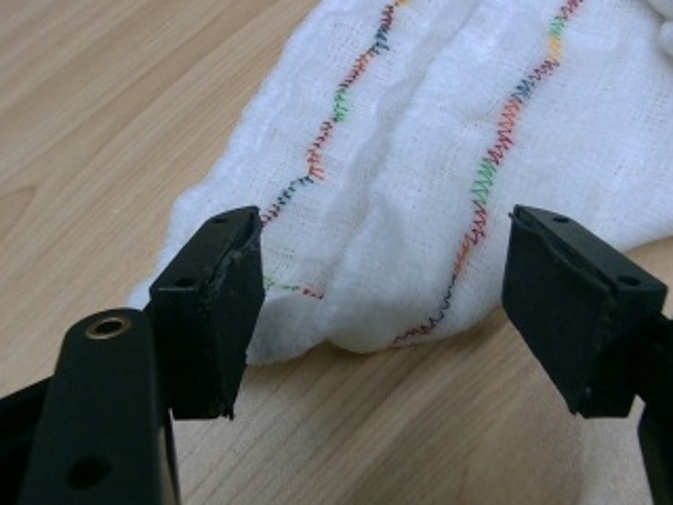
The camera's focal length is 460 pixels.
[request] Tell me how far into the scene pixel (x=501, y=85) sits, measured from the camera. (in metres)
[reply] 0.130 m.
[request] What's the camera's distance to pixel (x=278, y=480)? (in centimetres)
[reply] 10.8 cm.
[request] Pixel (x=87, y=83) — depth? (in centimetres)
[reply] 17.6 cm.
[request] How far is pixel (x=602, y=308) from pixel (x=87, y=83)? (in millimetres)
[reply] 187 mm.
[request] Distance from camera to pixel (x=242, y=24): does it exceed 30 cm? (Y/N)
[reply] N.
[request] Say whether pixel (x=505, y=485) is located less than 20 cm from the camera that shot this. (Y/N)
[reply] Y.
